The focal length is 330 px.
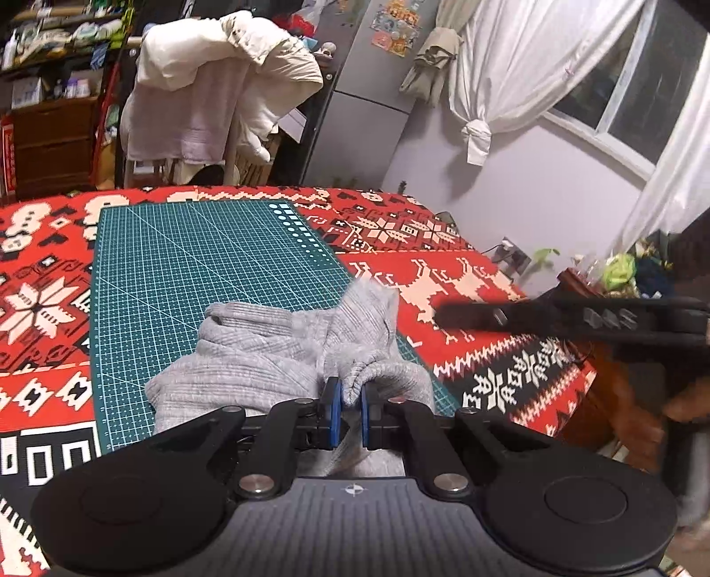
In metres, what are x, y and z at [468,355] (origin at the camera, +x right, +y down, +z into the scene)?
(0.134, 0.055, 0.370)

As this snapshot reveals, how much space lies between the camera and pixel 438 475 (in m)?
0.06

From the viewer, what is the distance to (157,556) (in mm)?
33

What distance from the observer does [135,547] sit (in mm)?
33

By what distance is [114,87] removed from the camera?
0.90 m

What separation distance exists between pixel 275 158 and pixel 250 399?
72.51 inches

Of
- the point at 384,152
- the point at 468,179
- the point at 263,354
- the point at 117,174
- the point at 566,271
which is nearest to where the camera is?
the point at 263,354

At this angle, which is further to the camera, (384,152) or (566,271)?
(384,152)

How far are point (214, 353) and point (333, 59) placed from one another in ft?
5.53

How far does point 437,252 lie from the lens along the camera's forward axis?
55.3cm

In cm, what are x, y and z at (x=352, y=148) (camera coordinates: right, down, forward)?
(-1.3, -86.4, 163.4)

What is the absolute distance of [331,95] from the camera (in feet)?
4.42

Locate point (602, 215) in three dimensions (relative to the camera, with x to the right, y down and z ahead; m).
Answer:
(0.978, -0.368, 0.993)

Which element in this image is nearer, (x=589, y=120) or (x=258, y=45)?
(x=258, y=45)

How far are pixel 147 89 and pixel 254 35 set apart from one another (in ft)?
1.04

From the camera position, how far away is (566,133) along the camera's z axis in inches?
40.69

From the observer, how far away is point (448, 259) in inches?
21.52

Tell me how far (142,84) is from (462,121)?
1381mm

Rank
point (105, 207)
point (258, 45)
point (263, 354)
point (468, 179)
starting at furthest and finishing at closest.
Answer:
1. point (468, 179)
2. point (258, 45)
3. point (105, 207)
4. point (263, 354)

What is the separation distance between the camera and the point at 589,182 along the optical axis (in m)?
1.01

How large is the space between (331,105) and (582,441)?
176.8cm

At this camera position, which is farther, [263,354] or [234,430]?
[263,354]

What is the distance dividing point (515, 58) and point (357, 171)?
42.38 inches
